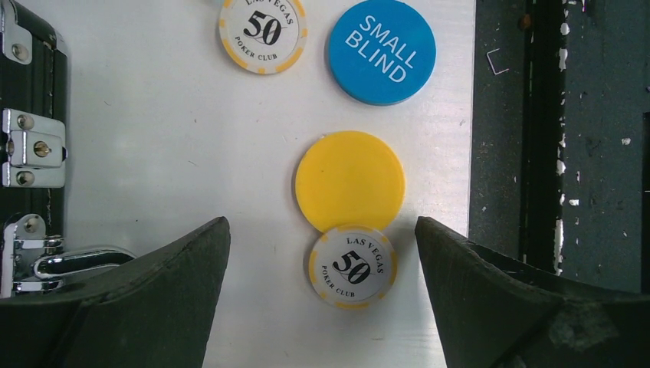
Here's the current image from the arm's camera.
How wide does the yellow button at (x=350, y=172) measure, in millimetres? 50 mm
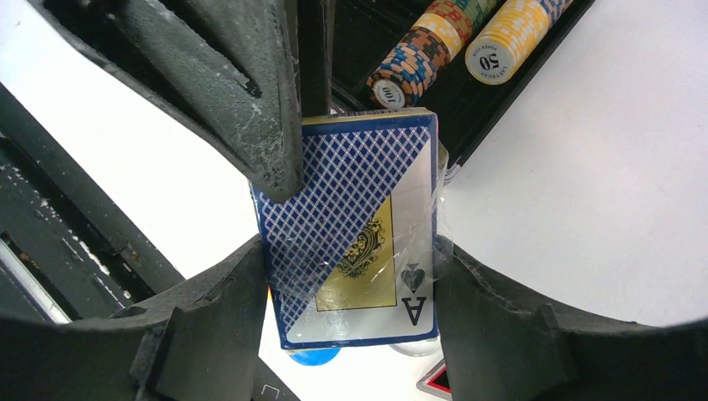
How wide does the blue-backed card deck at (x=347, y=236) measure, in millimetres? 61 mm
